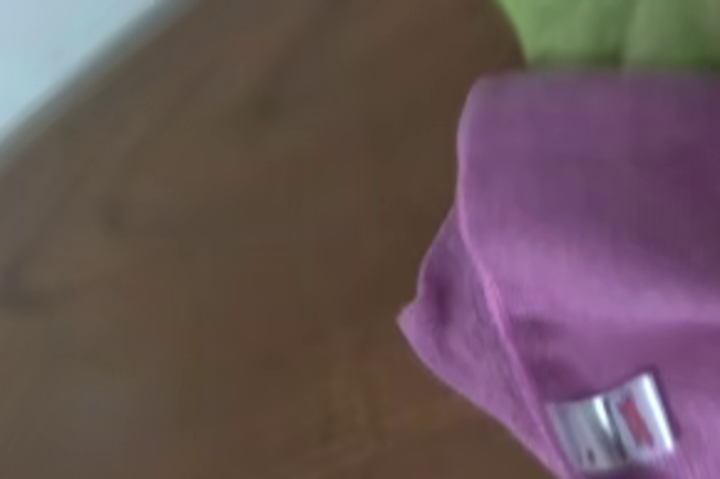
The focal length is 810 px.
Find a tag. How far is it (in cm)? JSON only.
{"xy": [616, 433], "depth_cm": 22.4}
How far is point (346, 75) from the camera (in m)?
0.34
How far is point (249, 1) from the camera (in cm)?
38.2
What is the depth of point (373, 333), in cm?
29.8
